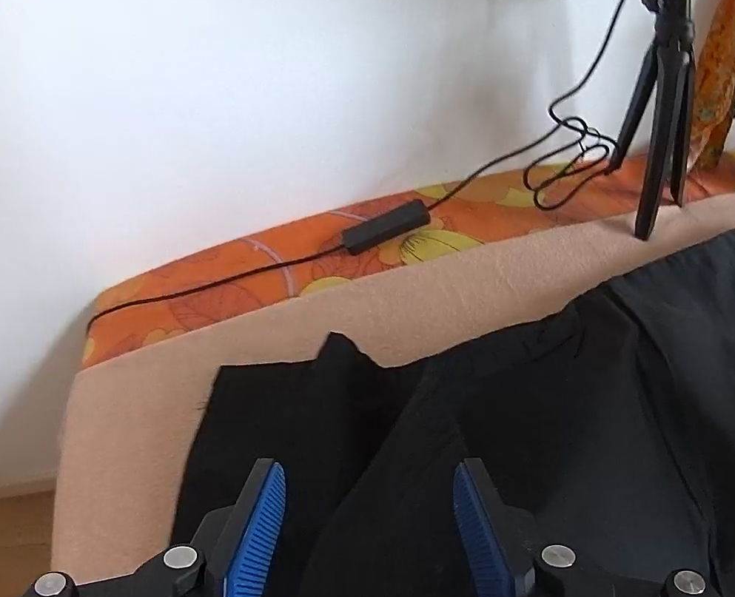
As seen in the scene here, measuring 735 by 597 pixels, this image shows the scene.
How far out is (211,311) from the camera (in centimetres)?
33.9

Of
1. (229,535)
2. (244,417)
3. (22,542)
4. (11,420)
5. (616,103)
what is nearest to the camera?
(229,535)

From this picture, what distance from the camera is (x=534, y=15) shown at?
296 mm

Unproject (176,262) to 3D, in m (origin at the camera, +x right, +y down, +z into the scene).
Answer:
(-0.174, -0.036, 0.390)

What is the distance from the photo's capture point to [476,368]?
25.6 centimetres

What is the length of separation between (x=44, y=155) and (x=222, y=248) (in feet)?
0.600

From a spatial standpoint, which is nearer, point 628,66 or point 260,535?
point 260,535

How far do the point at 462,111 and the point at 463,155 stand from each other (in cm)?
4.4

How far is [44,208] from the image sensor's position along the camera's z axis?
31.3cm

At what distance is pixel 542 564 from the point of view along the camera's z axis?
6.7cm

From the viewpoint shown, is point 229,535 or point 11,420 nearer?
point 229,535

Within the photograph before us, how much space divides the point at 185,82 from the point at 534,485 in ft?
1.106

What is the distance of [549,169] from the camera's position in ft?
1.317

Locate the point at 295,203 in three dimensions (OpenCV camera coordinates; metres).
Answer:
(-0.062, -0.084, 0.386)

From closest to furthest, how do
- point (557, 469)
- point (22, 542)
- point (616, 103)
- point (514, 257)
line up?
point (557, 469), point (514, 257), point (616, 103), point (22, 542)

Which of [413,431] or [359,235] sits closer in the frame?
[413,431]

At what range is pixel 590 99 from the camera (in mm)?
362

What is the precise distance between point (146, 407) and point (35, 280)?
210 millimetres

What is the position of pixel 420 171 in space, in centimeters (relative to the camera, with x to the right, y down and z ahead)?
(4.6, -11.3, 38.9)

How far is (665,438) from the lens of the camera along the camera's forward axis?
0.665ft

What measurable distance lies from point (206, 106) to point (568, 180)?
12.47 inches

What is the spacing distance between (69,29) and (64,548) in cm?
35.4

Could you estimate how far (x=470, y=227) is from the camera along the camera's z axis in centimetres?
35.4
